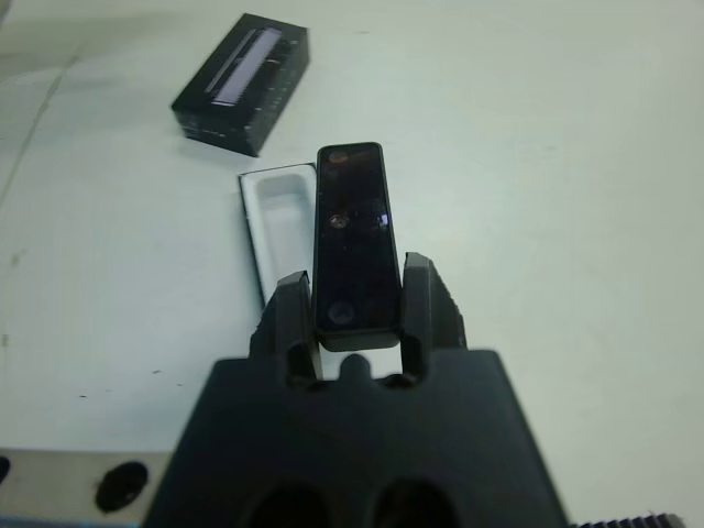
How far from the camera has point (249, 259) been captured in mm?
199

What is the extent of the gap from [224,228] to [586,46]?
38.6 cm

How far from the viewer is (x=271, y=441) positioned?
0.049 meters

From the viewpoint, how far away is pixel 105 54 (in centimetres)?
25.5

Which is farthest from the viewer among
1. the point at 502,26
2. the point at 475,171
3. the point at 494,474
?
the point at 502,26

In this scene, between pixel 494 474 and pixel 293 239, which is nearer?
pixel 494 474

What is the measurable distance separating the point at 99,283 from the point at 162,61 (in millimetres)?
191

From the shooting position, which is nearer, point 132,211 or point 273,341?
point 273,341

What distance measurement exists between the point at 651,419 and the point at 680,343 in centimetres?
5.7

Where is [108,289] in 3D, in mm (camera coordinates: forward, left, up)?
(184, 145, -4)

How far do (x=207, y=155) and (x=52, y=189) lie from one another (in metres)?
0.098

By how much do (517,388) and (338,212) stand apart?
5.51 inches

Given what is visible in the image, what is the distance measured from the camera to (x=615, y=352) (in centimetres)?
19.3

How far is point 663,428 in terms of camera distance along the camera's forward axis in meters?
0.178

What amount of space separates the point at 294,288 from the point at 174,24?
319 millimetres

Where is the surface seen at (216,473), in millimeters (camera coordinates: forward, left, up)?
(46, 21, -27)

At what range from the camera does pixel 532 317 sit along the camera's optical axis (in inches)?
7.79

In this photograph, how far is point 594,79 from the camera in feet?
0.976

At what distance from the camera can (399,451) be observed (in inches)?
1.87

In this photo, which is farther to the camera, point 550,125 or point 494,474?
point 550,125

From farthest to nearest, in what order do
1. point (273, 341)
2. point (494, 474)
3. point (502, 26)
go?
point (502, 26)
point (273, 341)
point (494, 474)

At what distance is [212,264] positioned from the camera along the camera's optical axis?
0.640 feet

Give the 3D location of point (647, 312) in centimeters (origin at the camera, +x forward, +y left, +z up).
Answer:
(20.6, -18.1, -2.0)
